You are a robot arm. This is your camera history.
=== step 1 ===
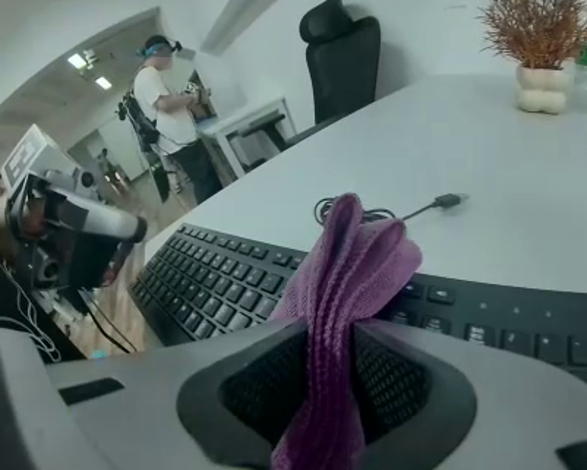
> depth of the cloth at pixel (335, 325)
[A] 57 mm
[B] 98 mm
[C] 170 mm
[B] 98 mm
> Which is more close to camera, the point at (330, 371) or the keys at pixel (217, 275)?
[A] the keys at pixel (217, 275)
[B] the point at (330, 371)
[B] the point at (330, 371)
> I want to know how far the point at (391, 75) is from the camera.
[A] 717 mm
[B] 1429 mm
[A] 717 mm
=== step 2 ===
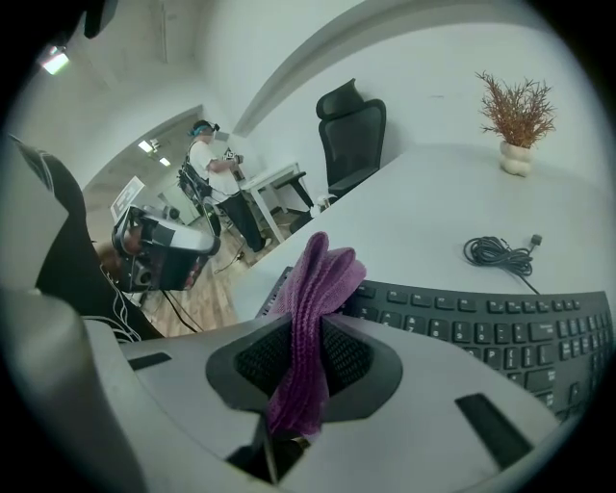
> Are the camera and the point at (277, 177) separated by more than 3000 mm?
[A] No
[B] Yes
[A] No
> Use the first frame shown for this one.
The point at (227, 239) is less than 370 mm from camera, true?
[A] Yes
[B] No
[A] Yes
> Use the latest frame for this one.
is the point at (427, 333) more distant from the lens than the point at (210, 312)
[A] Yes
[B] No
[B] No
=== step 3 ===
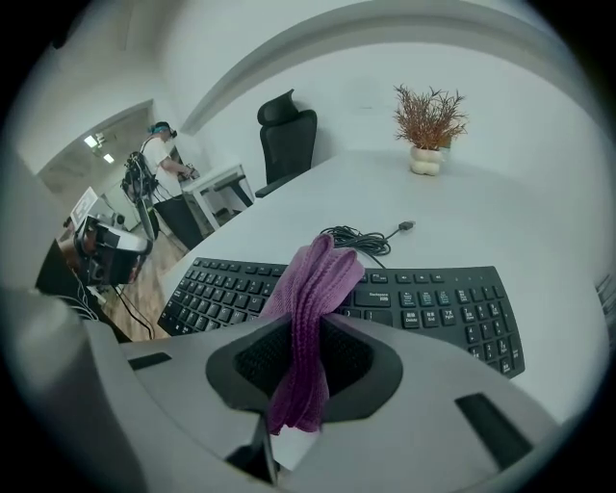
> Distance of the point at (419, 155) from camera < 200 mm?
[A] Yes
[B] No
[B] No
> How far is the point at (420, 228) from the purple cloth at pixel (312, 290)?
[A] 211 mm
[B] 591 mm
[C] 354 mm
[A] 211 mm
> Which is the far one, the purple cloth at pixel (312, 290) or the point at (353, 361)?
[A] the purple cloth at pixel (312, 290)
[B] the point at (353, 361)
[A] the purple cloth at pixel (312, 290)
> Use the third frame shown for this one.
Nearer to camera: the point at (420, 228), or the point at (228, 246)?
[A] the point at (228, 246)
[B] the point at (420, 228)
[B] the point at (420, 228)
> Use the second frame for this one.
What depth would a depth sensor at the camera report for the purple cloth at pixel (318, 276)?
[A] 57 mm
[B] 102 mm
[B] 102 mm
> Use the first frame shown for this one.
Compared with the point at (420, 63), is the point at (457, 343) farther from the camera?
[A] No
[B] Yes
[A] No
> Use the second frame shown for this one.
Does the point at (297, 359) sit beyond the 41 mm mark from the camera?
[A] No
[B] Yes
[B] Yes
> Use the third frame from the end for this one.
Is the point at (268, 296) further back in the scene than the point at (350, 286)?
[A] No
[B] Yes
[B] Yes
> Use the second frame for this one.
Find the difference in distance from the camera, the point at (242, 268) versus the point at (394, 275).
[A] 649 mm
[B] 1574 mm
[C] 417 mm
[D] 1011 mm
[B] 1574 mm
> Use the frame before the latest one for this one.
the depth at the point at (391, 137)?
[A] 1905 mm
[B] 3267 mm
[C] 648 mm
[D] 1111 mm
[C] 648 mm
